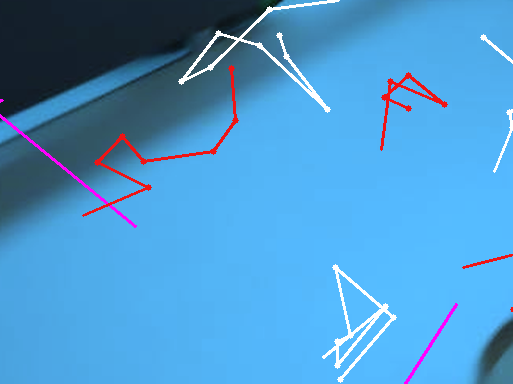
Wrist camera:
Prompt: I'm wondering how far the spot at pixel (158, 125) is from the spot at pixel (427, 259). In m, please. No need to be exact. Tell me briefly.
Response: About 0.24 m.

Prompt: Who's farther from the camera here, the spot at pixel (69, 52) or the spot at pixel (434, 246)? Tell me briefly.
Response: the spot at pixel (69, 52)

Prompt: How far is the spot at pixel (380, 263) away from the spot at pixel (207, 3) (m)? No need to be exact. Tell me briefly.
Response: Approximately 0.34 m.

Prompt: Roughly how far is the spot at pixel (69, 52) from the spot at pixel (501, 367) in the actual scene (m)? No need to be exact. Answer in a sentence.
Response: I get 0.43 m.

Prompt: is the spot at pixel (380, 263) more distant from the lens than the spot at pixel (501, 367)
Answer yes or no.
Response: Yes.

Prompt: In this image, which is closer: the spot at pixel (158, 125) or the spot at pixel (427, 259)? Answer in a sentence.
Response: The spot at pixel (427, 259) is in front.

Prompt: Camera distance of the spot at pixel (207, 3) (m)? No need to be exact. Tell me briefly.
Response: 0.61 m, roughly.

